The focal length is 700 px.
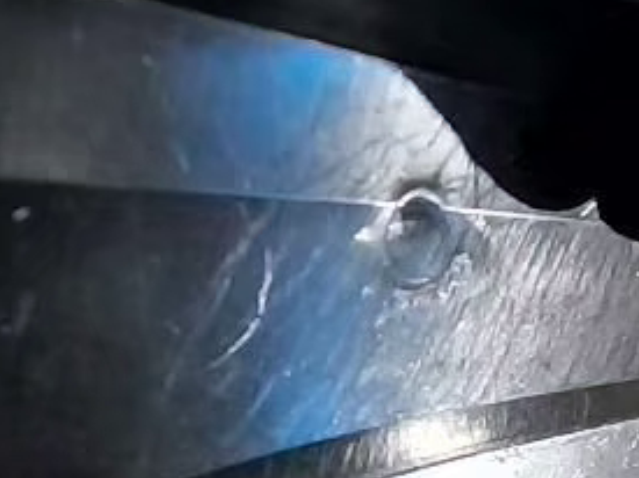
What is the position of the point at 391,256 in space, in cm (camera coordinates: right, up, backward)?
(1.0, -0.2, -10.0)

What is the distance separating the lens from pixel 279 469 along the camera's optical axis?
97 millimetres

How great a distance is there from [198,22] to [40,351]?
0.133 ft

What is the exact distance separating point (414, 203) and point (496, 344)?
0.030 m

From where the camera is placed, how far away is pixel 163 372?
9.1cm

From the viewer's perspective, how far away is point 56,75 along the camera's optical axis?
3.53 inches

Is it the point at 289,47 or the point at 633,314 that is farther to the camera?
the point at 633,314

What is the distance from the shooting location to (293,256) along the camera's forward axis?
0.093 metres

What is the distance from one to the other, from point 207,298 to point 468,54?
0.046 meters

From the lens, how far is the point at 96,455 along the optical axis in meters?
0.086

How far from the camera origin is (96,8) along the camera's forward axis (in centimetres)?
9.1

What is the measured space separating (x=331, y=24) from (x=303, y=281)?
33mm

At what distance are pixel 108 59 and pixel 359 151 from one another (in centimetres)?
3.0

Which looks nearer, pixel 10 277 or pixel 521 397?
pixel 10 277

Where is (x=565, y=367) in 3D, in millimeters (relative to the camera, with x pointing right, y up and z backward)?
(44, -22, -119)

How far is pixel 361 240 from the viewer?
9.7cm

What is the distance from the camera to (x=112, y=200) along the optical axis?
9.3 centimetres

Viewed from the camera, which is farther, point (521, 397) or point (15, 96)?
point (521, 397)

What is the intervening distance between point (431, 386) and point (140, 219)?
48 millimetres

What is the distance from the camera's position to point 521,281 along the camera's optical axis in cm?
11.0

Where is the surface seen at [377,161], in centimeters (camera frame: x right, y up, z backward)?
(0.8, 1.0, -9.7)
